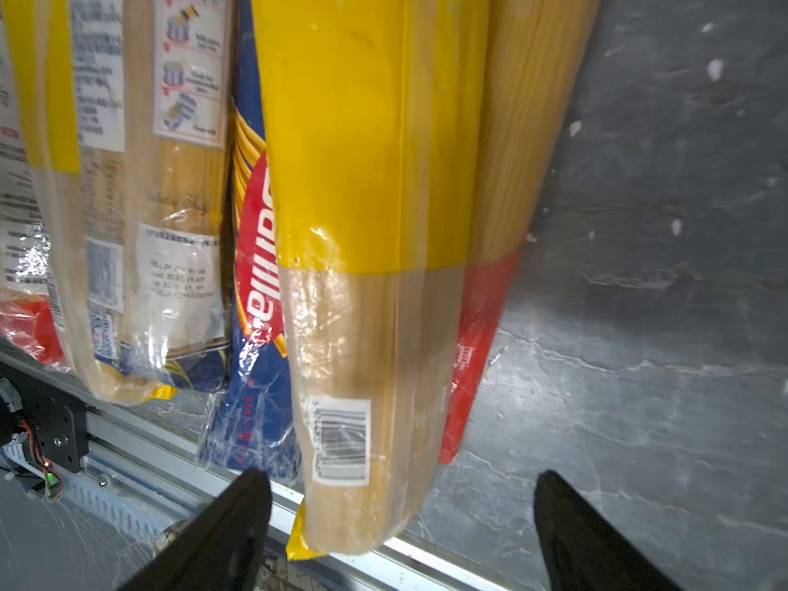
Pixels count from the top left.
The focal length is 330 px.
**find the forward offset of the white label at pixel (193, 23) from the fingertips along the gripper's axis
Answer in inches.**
In the pointing direction, the distance still to close between the jaws and the white label at pixel (193, 23) is 3.6 inches.

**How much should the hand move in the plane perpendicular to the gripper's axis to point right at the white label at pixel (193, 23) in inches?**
The lateral and vertical move bringing the gripper in line with the white label at pixel (193, 23) is 3.0 inches left and 4.6 inches up.

